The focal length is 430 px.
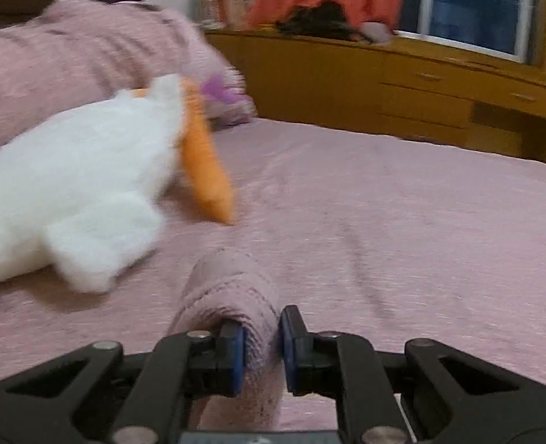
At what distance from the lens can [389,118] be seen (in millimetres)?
2393

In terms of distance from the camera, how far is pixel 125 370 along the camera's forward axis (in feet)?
0.29

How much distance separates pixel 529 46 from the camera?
2.57 meters

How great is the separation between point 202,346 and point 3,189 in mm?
483

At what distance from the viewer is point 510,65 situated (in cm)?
228.3

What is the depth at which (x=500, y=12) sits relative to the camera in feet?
8.30

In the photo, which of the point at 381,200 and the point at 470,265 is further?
the point at 381,200

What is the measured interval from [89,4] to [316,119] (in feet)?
5.65

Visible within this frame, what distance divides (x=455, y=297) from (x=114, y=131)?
55.6 cm

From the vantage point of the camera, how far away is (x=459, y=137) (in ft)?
7.74

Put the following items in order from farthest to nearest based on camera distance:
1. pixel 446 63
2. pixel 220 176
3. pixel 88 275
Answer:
pixel 446 63 > pixel 220 176 > pixel 88 275

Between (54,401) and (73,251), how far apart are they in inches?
17.54

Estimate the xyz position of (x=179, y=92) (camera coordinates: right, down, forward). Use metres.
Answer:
(-0.175, -0.244, 0.773)

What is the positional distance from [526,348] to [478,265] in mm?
218

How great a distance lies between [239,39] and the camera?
2424 millimetres

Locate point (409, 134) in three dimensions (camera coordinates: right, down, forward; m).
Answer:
(0.806, -0.513, 2.399)

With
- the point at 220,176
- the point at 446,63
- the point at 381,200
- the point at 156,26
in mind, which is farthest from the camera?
the point at 446,63

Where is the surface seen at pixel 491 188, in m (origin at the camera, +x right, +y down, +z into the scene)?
(0.585, -0.086, 1.041)

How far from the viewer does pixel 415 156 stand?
1.31 meters

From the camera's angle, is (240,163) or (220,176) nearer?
(220,176)

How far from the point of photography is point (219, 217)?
73.4cm

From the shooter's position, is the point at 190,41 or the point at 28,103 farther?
the point at 190,41

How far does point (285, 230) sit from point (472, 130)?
2.23 metres
